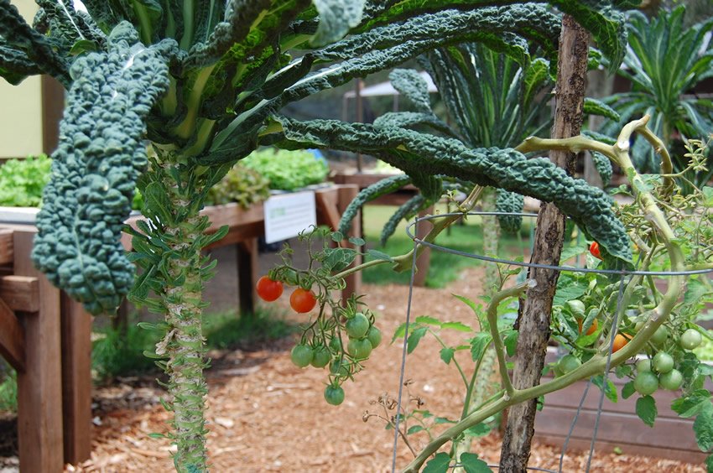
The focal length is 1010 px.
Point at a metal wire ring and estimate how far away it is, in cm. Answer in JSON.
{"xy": [532, 265], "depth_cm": 102.4}
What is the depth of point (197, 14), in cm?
105.8
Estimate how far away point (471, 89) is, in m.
1.695
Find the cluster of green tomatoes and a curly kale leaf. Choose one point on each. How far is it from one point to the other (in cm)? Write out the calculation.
Cluster of green tomatoes: pixel (654, 353), depth: about 115.1 cm
Curly kale leaf: pixel (467, 169), depth: about 106.8 cm
Gap across the image: about 30.1 cm
Depth gap = 115.1 - 106.8 = 8.3 cm
Distance = sqrt(gap across the image^2 + depth gap^2) = sqrt(30.1^2 + 8.3^2) = 31.2 cm
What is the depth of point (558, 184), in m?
1.030
